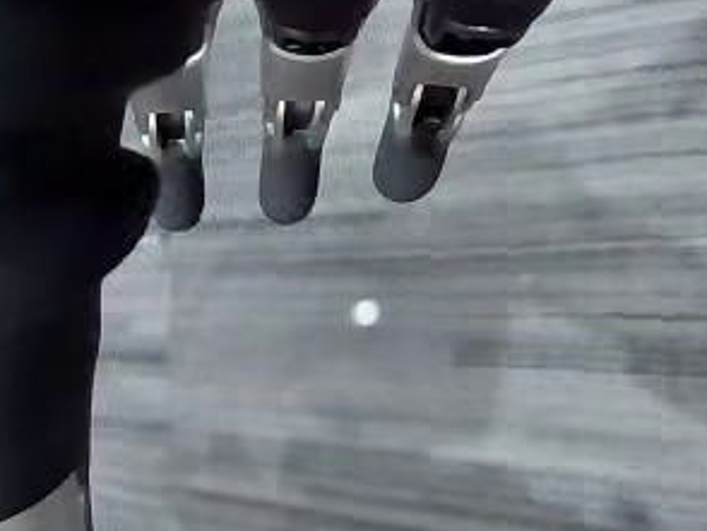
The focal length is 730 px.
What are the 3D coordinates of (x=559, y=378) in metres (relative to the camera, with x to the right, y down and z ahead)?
(0.151, 0.088, 0.592)

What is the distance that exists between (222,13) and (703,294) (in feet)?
1.484

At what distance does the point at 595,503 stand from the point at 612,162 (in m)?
0.249

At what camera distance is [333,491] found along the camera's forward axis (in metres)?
0.632

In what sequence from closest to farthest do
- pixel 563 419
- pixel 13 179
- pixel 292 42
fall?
pixel 13 179
pixel 292 42
pixel 563 419

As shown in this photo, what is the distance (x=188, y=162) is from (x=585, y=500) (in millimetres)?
497

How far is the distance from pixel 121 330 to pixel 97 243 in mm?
683

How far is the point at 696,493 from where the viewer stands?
0.559 meters

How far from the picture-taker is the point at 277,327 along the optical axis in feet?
2.166

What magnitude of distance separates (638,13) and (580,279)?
189 millimetres

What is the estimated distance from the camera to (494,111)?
24.48 inches

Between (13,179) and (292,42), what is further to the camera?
(292,42)

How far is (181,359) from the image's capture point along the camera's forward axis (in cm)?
68.7

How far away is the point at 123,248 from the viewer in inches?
2.61

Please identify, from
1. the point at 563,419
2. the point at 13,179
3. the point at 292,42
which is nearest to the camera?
the point at 13,179

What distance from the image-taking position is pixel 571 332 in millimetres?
592

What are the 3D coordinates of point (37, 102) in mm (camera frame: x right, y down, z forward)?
(-22, -12, 50)

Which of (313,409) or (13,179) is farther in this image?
(313,409)

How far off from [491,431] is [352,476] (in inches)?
4.76

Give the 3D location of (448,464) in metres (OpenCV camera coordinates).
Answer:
(0.077, 0.163, 0.607)

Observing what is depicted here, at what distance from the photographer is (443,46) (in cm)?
13.2

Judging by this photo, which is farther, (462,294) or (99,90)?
(462,294)

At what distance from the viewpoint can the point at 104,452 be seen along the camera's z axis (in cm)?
70.1
